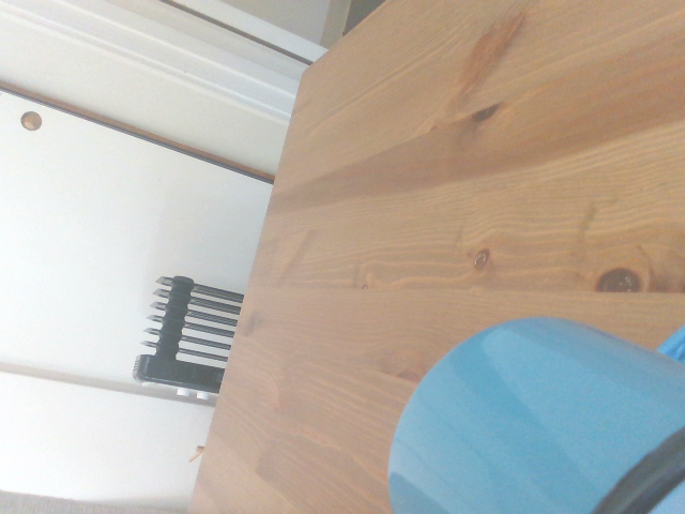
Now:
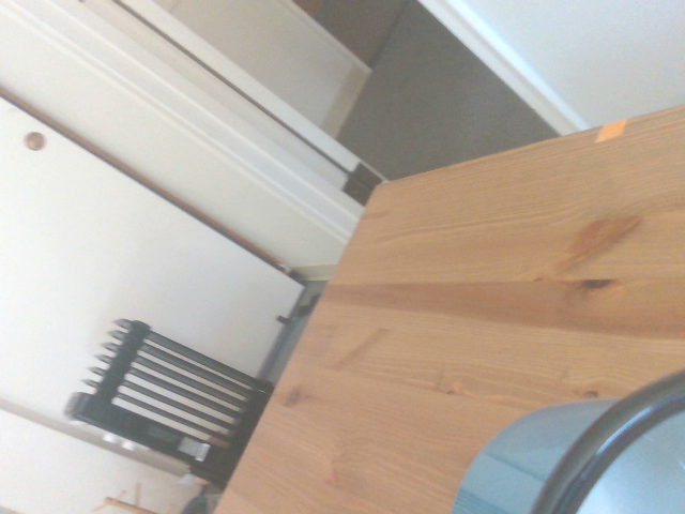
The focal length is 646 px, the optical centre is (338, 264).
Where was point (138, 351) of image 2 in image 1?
[188, 305]
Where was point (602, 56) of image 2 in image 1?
out of view
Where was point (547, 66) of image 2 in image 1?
out of view
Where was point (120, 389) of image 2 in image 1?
[180, 344]
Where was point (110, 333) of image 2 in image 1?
[156, 293]
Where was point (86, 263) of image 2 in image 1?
[117, 232]
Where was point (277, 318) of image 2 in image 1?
hidden
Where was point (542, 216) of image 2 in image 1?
[434, 50]
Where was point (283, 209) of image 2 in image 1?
hidden
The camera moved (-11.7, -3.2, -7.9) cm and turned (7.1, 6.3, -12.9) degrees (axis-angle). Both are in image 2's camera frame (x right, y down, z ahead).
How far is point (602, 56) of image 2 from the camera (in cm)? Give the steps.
Same point in image 1: out of view, so can't triangulate
Depth ~ 81.1 cm
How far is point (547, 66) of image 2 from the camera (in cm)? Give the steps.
Same point in image 1: out of view, so can't triangulate
Depth ~ 88.9 cm
